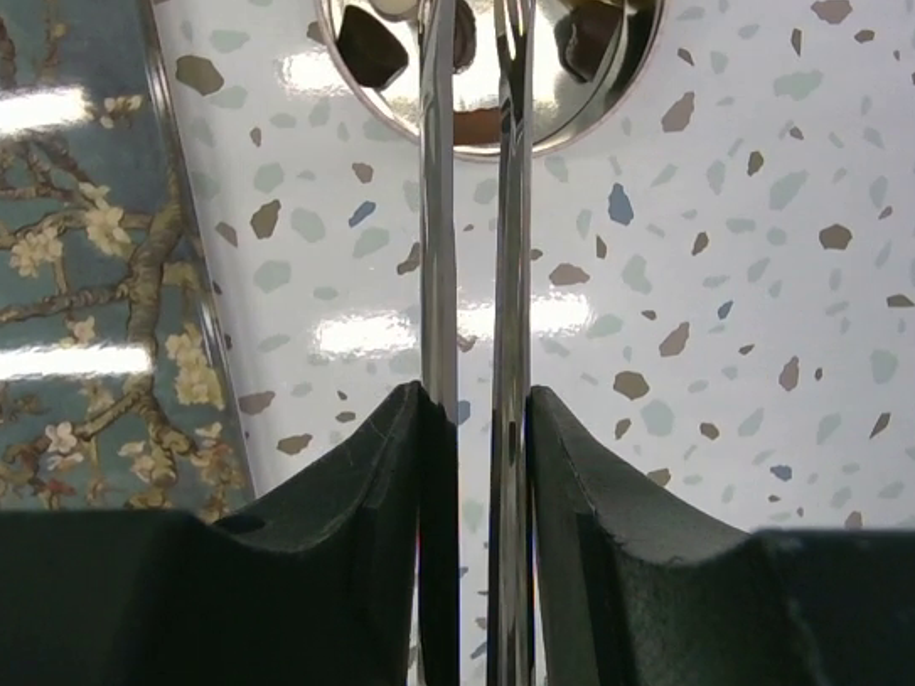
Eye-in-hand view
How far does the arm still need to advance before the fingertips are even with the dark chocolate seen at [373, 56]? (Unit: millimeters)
184 mm
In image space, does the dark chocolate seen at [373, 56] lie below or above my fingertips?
above
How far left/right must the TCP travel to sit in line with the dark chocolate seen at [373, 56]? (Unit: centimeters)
4.5 cm left
